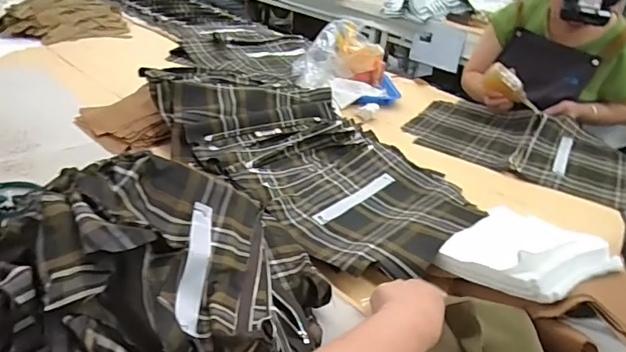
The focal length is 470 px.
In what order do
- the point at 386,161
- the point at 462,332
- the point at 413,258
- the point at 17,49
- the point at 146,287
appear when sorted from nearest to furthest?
the point at 146,287, the point at 462,332, the point at 413,258, the point at 386,161, the point at 17,49

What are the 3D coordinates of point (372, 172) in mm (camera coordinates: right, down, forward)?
(116, -7, 911)

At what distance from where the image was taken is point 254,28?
183.0cm

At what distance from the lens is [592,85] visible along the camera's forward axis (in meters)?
1.26

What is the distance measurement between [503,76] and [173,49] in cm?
97.4

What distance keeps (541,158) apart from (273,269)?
0.76 m

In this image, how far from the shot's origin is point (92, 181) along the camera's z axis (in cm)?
48.6

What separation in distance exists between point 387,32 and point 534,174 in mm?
1893

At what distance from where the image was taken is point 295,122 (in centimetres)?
105.9

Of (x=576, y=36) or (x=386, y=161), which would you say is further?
(x=576, y=36)

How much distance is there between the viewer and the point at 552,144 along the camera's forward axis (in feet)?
3.72

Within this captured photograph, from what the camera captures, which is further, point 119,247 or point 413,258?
point 413,258

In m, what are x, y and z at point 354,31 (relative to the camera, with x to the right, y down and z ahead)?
(0.107, -0.376, 1.213)

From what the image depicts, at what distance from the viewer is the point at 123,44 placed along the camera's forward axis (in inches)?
58.90

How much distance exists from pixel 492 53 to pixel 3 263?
128.4 cm

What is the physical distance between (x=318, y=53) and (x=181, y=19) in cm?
87.9

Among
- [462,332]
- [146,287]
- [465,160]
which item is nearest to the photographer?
[146,287]

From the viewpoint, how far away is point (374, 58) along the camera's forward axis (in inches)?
48.39

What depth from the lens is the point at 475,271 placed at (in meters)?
0.62

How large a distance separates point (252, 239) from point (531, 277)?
13.64 inches

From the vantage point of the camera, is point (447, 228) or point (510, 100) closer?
point (447, 228)

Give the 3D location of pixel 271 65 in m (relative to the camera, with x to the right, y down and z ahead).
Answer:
(-0.129, -0.346, 1.464)

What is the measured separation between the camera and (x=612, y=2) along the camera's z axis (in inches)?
40.51
